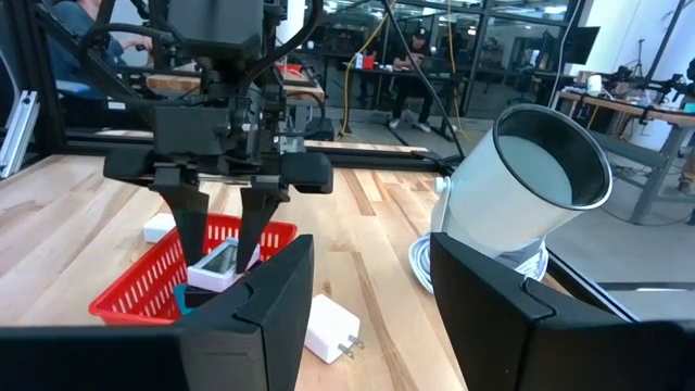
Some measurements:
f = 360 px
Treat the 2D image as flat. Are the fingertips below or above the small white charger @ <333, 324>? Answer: Above.
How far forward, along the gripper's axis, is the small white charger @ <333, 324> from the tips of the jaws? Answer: Around 13.5 centimeters.
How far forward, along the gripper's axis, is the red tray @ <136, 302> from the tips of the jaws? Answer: Around 13.3 centimeters.
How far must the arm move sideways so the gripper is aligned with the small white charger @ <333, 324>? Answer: 2.1 centimeters to the left.
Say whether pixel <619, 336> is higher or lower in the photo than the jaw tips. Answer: Lower.
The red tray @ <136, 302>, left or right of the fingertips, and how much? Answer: 17.6 centimeters to the left.
